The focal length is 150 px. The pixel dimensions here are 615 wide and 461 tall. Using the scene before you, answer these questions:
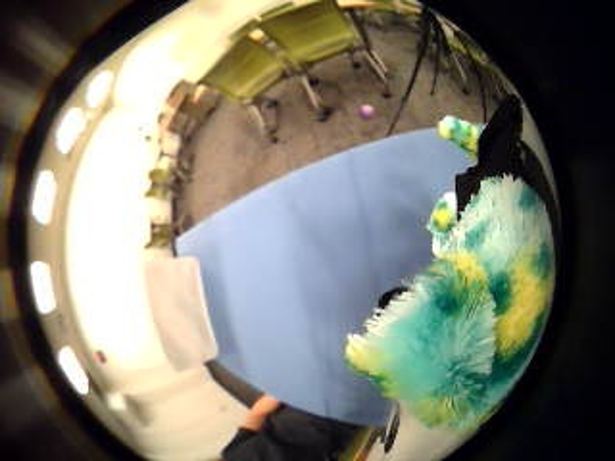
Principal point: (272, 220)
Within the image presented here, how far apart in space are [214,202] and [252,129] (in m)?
0.877

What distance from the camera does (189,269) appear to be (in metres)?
0.352

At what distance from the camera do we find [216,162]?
1.677 meters

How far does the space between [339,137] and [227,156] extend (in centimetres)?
118.6

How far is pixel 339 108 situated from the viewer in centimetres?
77.8

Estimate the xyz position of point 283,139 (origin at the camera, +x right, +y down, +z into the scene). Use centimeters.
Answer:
(7.7, -62.8, 105.6)

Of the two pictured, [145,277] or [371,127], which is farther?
[371,127]

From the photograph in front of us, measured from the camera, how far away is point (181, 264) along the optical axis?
0.341 metres

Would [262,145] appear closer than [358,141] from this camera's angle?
No

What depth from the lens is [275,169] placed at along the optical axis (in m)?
1.085

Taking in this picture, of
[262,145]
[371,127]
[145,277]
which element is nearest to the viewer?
[145,277]

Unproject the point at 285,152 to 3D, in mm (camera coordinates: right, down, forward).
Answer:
(88, -502, 1036)

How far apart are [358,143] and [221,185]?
4.320 feet

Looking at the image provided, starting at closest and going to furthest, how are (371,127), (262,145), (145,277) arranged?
(145,277)
(371,127)
(262,145)

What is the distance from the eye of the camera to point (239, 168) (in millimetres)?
1371

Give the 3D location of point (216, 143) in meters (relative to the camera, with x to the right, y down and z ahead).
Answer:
(-0.756, -1.031, 1.757)

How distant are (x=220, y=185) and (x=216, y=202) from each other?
19.5cm

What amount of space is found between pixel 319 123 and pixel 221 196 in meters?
1.140

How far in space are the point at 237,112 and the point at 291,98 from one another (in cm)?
82.3

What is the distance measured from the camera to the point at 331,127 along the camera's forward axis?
81.7 centimetres

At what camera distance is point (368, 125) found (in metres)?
0.671

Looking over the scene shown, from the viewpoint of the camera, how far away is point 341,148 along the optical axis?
2.550 ft
